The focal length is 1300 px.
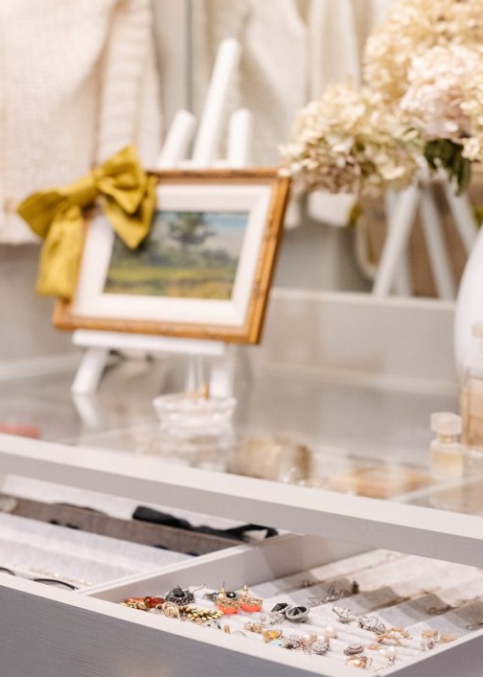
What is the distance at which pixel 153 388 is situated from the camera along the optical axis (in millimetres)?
1830

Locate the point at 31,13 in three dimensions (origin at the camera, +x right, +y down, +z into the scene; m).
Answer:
(-0.31, -0.47, 1.90)

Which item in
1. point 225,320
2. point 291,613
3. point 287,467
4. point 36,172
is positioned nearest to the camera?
point 291,613

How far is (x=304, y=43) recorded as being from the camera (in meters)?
2.01

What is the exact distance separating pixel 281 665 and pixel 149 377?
3.83 ft

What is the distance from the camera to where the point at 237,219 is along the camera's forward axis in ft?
5.56

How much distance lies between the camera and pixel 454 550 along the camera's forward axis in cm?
102

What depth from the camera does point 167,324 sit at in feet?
5.54

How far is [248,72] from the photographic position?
6.73 feet

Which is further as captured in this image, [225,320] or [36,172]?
[36,172]

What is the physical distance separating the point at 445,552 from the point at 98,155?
1.17 meters

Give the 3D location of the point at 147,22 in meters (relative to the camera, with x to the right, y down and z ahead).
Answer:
(-0.15, -0.50, 2.07)

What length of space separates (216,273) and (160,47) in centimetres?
64

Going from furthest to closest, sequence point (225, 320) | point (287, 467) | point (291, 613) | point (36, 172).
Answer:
point (36, 172) → point (225, 320) → point (287, 467) → point (291, 613)

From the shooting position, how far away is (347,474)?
1.30 metres

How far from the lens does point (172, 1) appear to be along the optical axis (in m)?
2.15

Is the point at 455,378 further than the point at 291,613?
Yes

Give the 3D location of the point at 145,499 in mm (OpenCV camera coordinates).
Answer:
(-91, 152, 1225)

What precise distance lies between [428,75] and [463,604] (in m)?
0.63

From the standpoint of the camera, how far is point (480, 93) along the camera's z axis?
132cm

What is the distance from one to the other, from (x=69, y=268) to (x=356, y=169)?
0.44 metres
